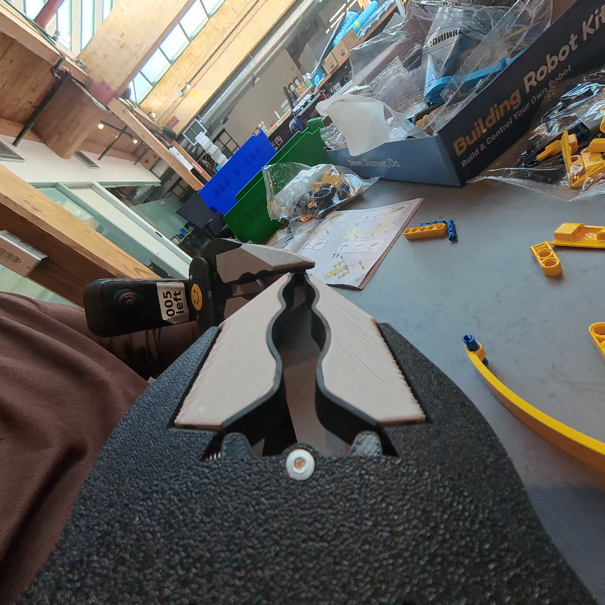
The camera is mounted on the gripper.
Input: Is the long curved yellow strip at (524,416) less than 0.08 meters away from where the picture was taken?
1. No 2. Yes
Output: 1
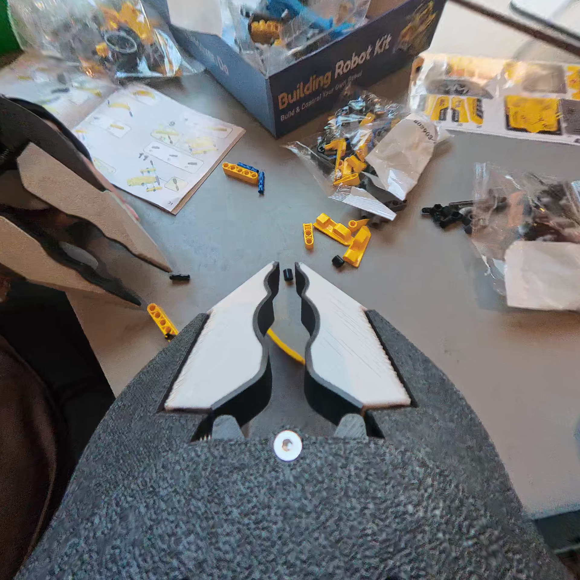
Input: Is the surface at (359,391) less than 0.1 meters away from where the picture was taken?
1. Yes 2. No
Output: 1
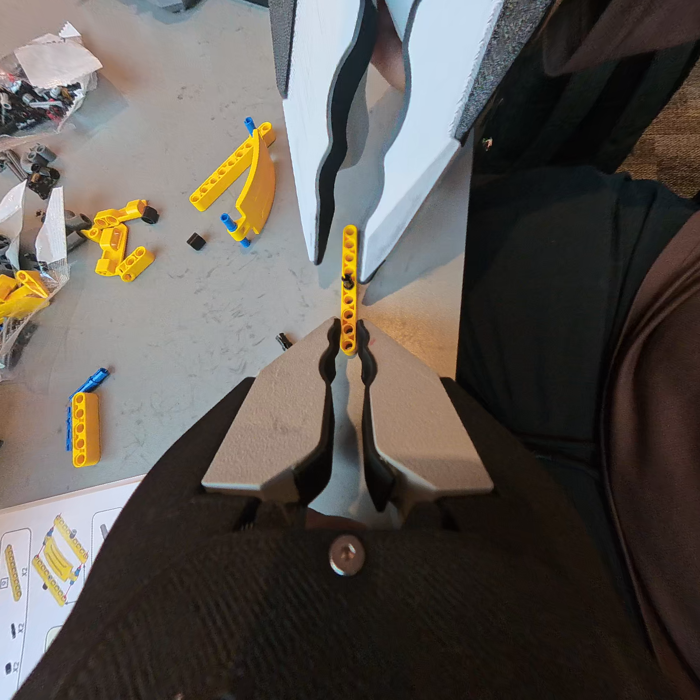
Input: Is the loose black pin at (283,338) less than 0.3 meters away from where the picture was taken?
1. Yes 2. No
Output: 1
